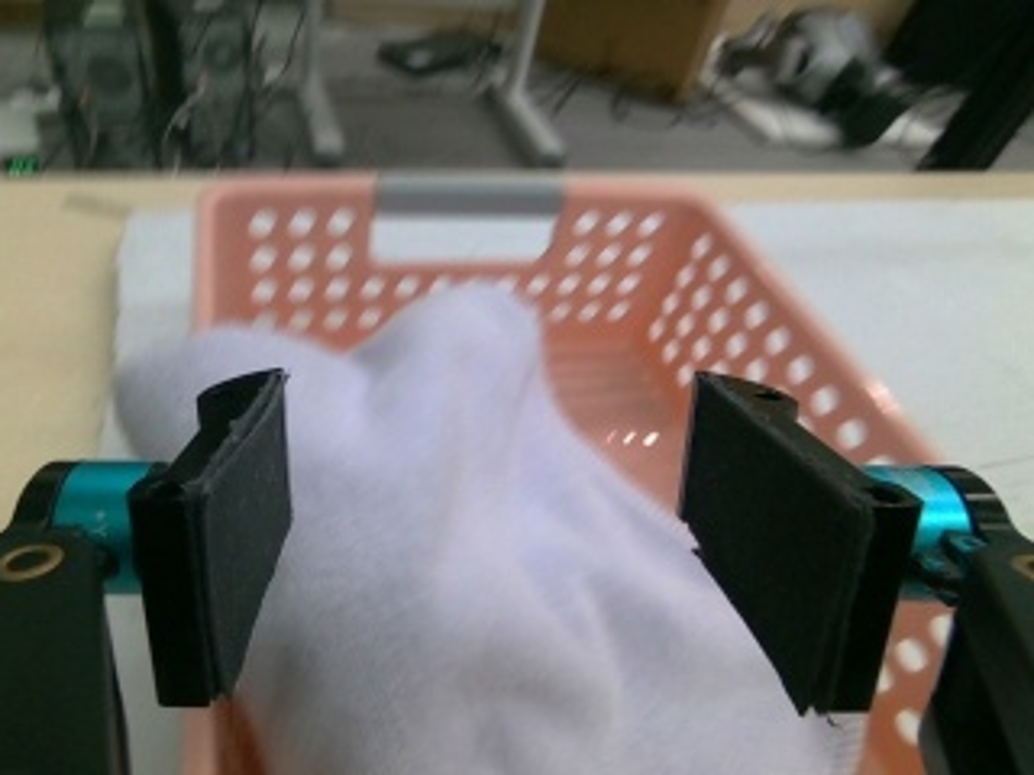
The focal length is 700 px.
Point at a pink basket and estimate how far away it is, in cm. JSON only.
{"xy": [654, 292], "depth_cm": 32.7}
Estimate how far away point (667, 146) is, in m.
2.035
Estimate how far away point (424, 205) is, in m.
0.283
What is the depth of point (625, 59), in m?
2.256
